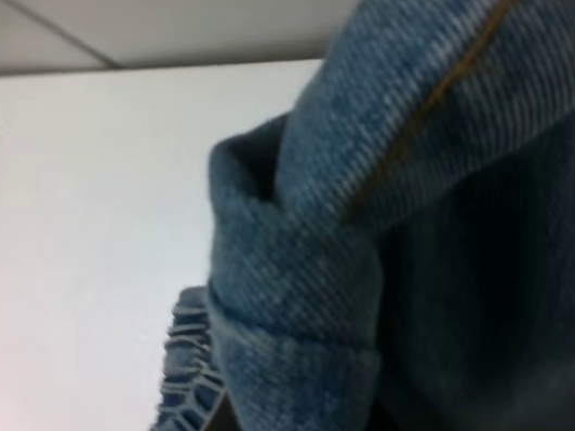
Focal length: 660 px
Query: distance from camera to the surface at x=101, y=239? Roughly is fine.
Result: About 310 mm
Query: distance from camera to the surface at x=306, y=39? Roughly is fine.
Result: About 279 mm
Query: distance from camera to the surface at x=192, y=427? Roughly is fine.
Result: About 220 mm
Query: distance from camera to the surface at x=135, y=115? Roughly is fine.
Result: About 323 mm
